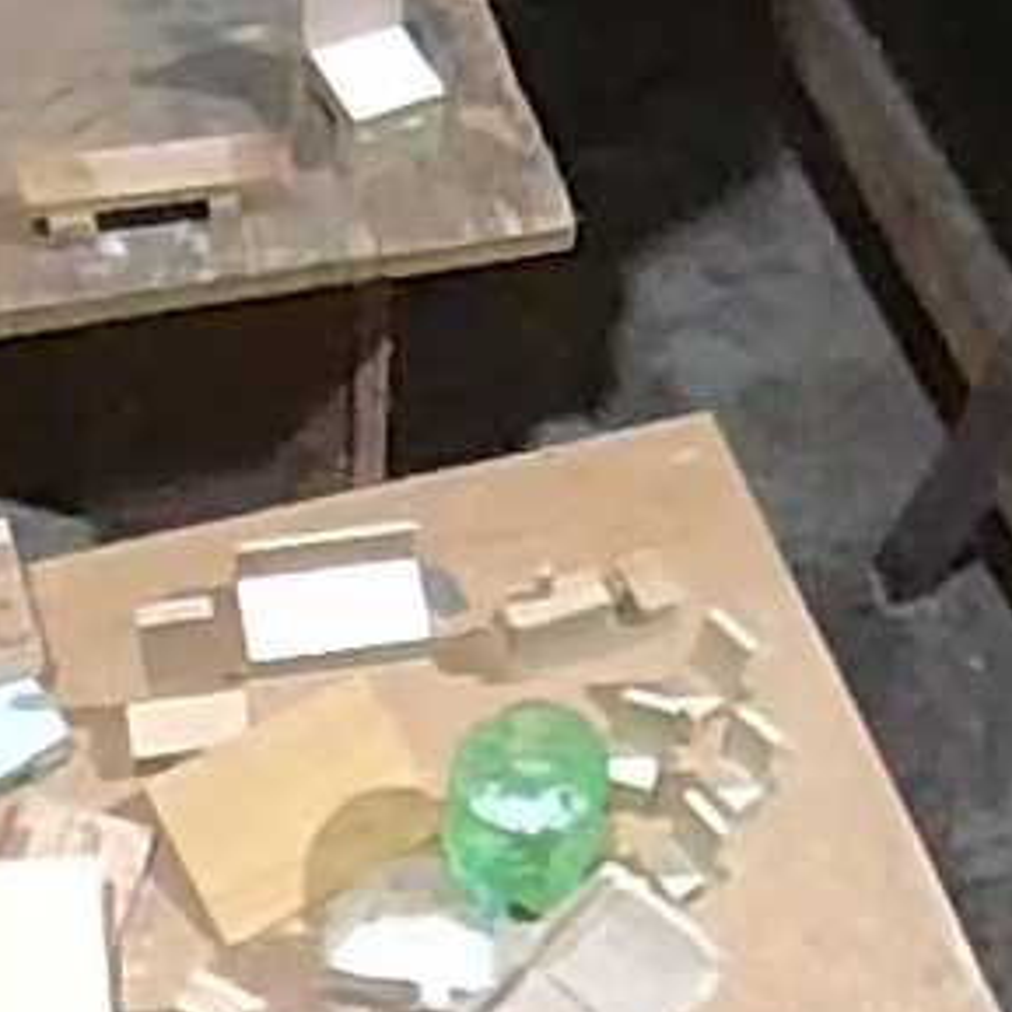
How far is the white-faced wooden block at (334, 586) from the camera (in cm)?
81.8
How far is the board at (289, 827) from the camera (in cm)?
77.3
